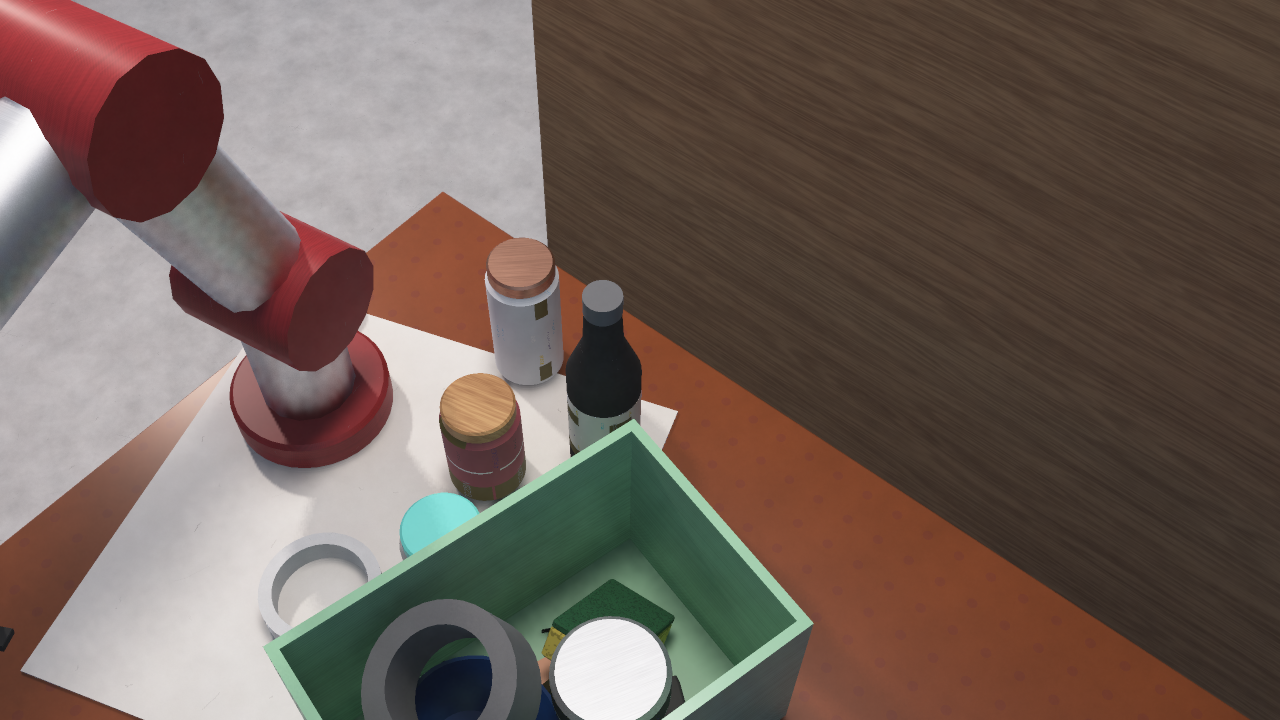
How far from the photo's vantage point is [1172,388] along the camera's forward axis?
1.03 meters

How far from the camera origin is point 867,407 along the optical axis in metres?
1.33

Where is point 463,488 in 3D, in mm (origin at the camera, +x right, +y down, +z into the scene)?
(-149, 108, 1067)

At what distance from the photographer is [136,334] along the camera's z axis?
2.07 metres

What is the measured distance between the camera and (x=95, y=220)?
221.7cm

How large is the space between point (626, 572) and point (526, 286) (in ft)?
0.82

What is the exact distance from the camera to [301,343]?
96.0cm

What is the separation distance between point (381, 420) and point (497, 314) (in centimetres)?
14.5

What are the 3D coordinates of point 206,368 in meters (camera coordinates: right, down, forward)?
(-0.698, 0.014, 2.036)

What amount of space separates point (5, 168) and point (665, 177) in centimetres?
72.8

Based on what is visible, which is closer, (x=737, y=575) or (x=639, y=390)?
(x=737, y=575)

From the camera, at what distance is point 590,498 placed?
957 mm

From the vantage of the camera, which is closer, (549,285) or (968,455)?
(549,285)

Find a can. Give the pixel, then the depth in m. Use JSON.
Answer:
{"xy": [610, 672], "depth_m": 0.867}

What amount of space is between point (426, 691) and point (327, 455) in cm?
25.8

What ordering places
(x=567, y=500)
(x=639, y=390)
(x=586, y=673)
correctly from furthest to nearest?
(x=639, y=390) → (x=567, y=500) → (x=586, y=673)

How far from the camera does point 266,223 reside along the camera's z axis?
2.923ft

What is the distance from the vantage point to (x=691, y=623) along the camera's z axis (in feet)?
3.33
